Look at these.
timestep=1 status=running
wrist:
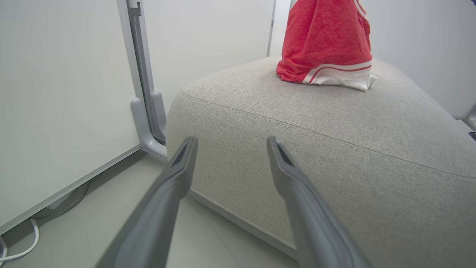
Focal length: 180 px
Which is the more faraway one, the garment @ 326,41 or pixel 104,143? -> Pixel 104,143
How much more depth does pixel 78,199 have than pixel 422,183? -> 301 mm
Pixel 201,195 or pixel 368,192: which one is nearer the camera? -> Pixel 368,192
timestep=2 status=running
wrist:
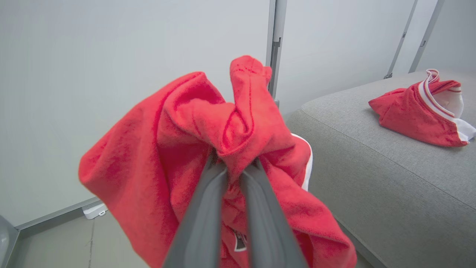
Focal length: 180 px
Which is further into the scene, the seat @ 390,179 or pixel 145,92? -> Pixel 145,92
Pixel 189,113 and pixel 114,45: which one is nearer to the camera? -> Pixel 189,113
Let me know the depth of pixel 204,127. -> 84 mm
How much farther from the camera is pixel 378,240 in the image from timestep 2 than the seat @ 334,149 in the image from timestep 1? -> 136 mm
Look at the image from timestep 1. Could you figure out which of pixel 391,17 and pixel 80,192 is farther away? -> Pixel 391,17
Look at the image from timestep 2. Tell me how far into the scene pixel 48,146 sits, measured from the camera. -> 466 mm
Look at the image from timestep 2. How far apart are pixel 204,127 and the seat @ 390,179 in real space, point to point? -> 417 mm
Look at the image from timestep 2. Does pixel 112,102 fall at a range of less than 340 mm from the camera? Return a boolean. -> False
